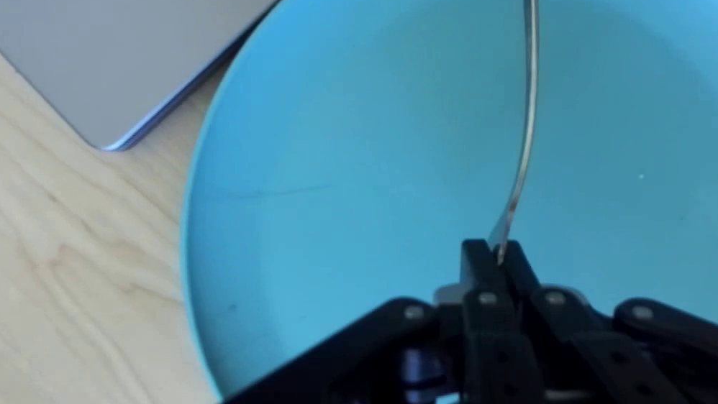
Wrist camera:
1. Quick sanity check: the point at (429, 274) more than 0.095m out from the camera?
Yes.
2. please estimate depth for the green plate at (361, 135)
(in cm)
Roughly 19.4cm.
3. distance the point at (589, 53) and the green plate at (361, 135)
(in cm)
Somewhere around 8.9cm.
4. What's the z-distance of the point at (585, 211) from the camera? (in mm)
It's 189mm away.
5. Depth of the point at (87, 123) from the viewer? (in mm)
Around 202mm.
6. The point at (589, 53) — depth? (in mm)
About 191mm from the camera.
